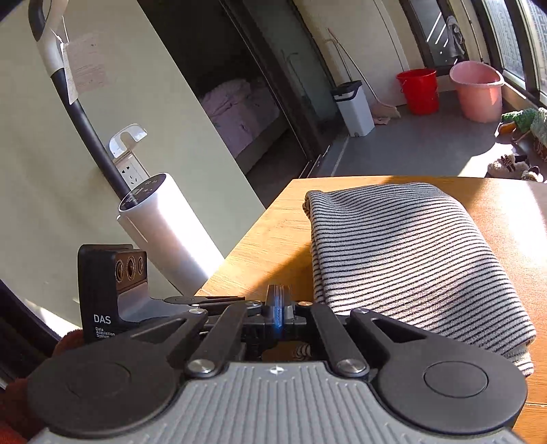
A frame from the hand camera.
### Who is nearer to the camera, the table located at 267,239 or the grey floor located at 410,143?
the table

### Which one is more in the foreground, the white cylinder located at 164,225 or point 248,106?
the white cylinder located at 164,225

### How far off is point 161,47 from whoever took this picture, in centimetres? Round it. Spell it out.
fifty-nine centimetres

### Give me the depth of point 301,296. I need it in centimetres. Round it. Spell it out.
twenty-seven centimetres

### dist the table located at 267,239 to the grey floor located at 410,143, in centimetres? Round it. Spell it out.
one hundred forty-five centimetres

### Which is the closer of the two, point 110,280 or point 290,33?
point 110,280

